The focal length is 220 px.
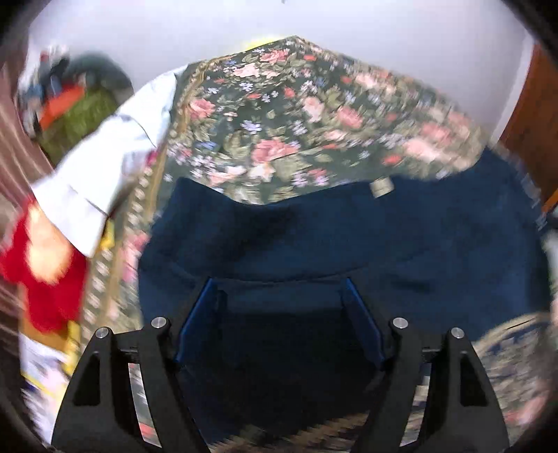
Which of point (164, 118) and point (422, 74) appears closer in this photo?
point (164, 118)

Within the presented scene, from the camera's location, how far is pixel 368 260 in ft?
0.462

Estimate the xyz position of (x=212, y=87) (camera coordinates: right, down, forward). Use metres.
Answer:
(-0.129, -0.257, 0.328)

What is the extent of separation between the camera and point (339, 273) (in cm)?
13.9

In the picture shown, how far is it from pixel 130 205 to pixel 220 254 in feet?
0.597

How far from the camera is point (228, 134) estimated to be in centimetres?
27.9

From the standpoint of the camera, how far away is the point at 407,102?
34.6cm

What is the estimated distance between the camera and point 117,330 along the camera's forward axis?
0.438 feet

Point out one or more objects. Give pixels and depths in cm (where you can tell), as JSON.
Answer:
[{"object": "white cloth", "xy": [115, 153], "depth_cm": 27.0}, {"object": "red plush toy", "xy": [45, 251]}, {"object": "large navy garment", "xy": [331, 237], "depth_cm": 15.1}, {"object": "floral bedspread", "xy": [286, 115], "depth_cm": 31.3}]

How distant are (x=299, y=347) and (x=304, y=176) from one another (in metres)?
0.174

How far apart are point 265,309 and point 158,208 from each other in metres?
0.190

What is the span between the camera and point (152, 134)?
322 mm

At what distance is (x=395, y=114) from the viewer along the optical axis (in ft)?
1.113

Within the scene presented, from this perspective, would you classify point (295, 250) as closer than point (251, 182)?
Yes

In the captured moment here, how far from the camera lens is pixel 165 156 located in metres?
0.258

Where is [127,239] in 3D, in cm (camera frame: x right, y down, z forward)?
(-16.6, 1.6, 18.7)

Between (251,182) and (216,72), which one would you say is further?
(216,72)

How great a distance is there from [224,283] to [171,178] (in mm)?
181
